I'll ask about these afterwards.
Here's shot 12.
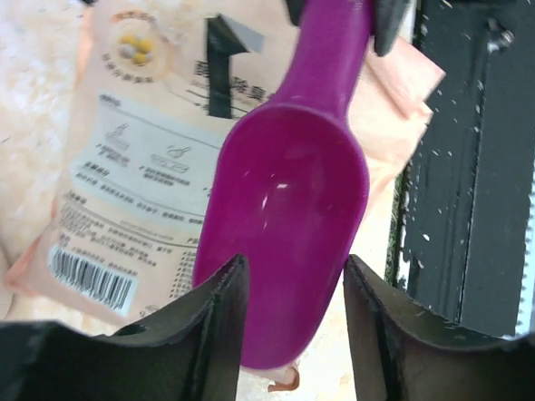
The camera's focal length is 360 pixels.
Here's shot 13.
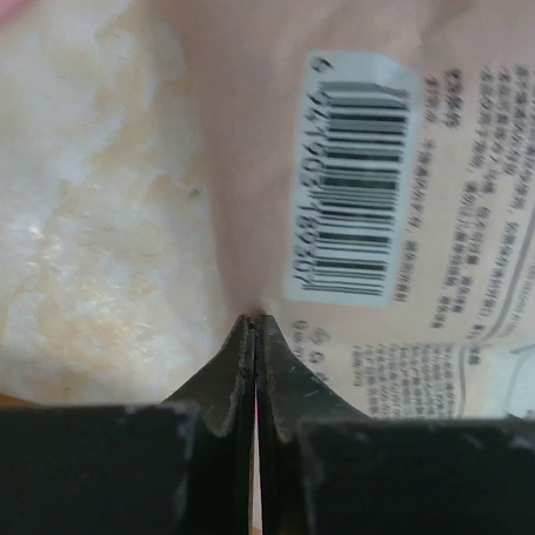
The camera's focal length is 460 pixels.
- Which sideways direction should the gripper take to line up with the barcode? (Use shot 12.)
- Left
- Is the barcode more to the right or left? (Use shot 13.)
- Right
